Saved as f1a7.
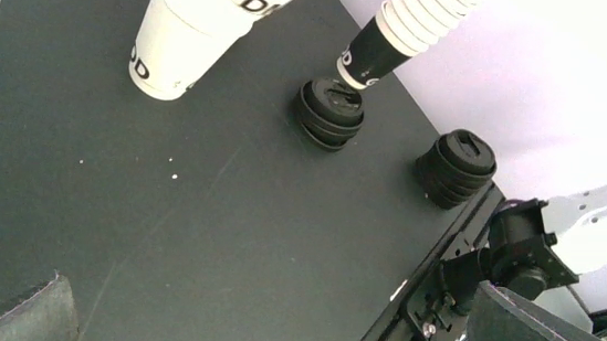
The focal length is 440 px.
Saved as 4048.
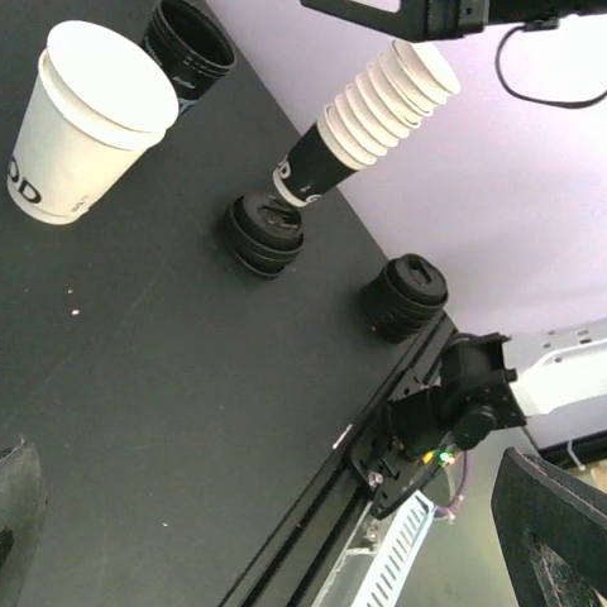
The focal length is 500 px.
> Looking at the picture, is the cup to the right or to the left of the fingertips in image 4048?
Left.
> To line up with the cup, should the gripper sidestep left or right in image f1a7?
Left.
